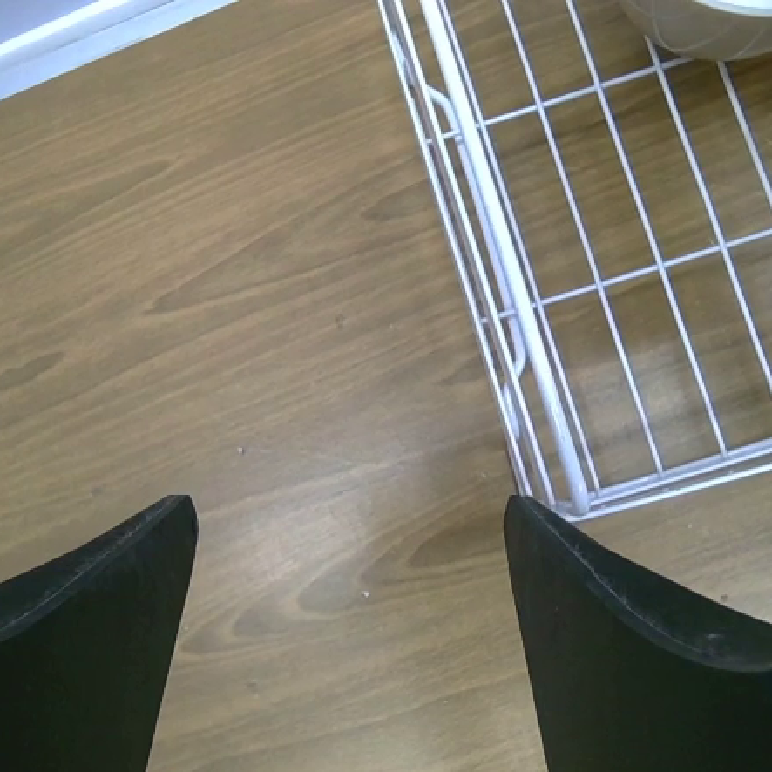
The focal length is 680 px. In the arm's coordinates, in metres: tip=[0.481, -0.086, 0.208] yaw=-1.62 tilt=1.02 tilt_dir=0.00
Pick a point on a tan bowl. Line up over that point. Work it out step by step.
Tan bowl: pixel (713, 30)
Where the gripper would land: (399, 520)
Offset right in the image ≈ 0.124 m
Offset up in the image ≈ 0.176 m
Image right, in the arm's axes = (cos(yaw), sin(yaw)) = (cos(-1.62), sin(-1.62)) = (-0.049, -0.999)
Image up, in the arm's axes = (-sin(yaw), cos(yaw)) = (0.999, -0.049)
Move = offset right × image right + offset up × image up = 0.124 × (-0.049, -0.999) + 0.176 × (0.999, -0.049) = (0.170, -0.133) m
Goal = tip + move = (0.481, -0.086) + (0.170, -0.133) = (0.651, -0.219) m
Distance to move = √(0.170² + (-0.133)²) = 0.216 m
Lined up before moving (within 0.02 m)? 0.216 ≥ 0.02, so no
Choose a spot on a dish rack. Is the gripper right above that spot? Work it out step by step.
Dish rack: pixel (563, 448)
Where the gripper would land: (399, 520)
Offset right in the image ≈ 0.055 m
Offset up in the image ≈ 0.018 m
Image right, in the arm's axes = (cos(yaw), sin(yaw)) = (cos(-1.62), sin(-1.62)) = (-0.049, -0.999)
Image up, in the arm's axes = (-sin(yaw), cos(yaw)) = (0.999, -0.049)
Move = offset right × image right + offset up × image up = 0.055 × (-0.049, -0.999) + 0.018 × (0.999, -0.049) = (0.015, -0.056) m
Goal = tip + move = (0.481, -0.086) + (0.015, -0.056) = (0.496, -0.142) m
Distance to move = √(0.015² + (-0.056)²) = 0.058 m
Lined up (within 0.02 m)? 0.058 ≥ 0.02, so no
